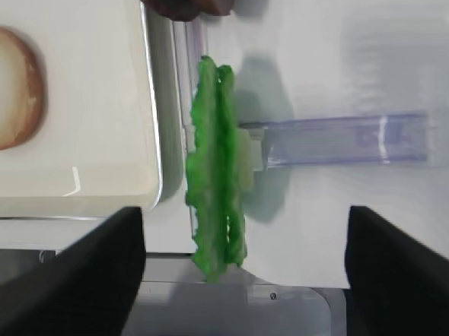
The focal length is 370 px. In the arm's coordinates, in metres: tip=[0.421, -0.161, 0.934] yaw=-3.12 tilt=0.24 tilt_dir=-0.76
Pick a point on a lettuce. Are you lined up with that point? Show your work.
Lettuce: pixel (216, 180)
Going straight down, the gripper lands at: (279, 144)
Offset right in the image ≈ -0.021 m
Offset up in the image ≈ 0.002 m
Image right, in the arm's axes = (cos(yaw), sin(yaw)) = (cos(-3.12), sin(-3.12)) = (-1.000, -0.022)
Image up, in the arm's axes = (-sin(yaw), cos(yaw)) = (0.022, -1.000)
Move = offset right * image right + offset up * image up = -0.021 * (-1.000, -0.022) + 0.002 * (0.022, -1.000) = (0.021, -0.002) m
Goal = tip + move = (0.421, -0.161) + (0.021, -0.002) = (0.442, -0.163) m
Distance to move = sqrt(0.021^2 + (-0.002)^2) = 0.021 m
Lined up (within 0.02 m)? 0.021 >= 0.02, so no
